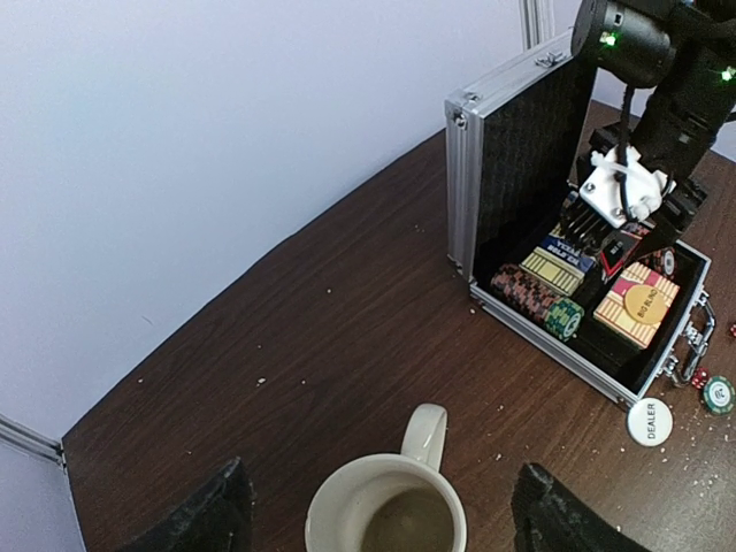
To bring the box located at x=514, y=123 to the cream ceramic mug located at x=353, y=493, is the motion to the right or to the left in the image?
left
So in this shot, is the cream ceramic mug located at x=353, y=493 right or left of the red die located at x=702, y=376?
left
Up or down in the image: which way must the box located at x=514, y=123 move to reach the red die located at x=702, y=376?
down
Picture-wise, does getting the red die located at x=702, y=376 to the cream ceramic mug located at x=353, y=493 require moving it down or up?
down
